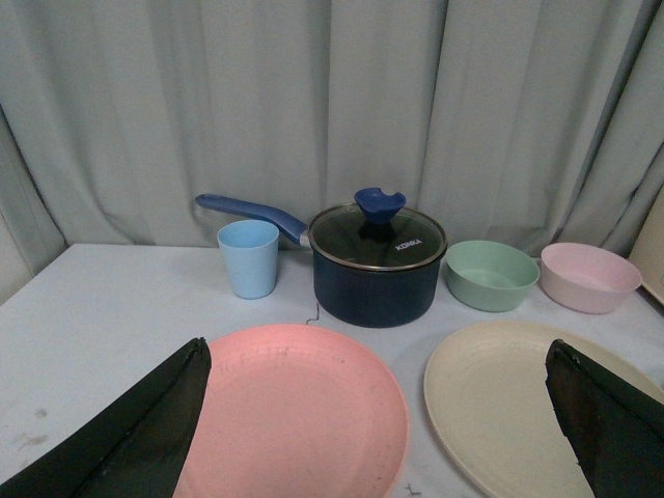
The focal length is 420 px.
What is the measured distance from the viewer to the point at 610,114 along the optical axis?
521 millimetres

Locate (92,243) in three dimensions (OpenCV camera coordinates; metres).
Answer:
(-0.382, -0.019, 0.657)

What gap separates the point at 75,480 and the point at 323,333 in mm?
399

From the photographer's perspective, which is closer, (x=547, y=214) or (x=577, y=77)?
(x=577, y=77)

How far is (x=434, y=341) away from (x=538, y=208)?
271mm

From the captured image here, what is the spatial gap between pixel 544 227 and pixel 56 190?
0.708 m

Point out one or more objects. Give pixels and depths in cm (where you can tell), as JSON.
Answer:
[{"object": "pink plate", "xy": [295, 410], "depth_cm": 39.3}, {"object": "cream plate", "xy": [514, 399]}]

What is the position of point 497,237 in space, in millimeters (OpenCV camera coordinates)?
(250, -27, 624)

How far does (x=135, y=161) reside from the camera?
548 mm

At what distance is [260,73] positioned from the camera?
19.02 inches

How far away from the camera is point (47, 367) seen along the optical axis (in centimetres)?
44.0

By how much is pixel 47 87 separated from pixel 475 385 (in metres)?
0.598

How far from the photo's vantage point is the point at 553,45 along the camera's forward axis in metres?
0.473

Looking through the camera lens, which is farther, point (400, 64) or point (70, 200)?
point (70, 200)

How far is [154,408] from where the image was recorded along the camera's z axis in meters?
0.075

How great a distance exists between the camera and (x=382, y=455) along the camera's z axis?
339mm

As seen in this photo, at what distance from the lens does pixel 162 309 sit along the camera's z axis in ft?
1.726

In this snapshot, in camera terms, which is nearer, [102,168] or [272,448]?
[272,448]
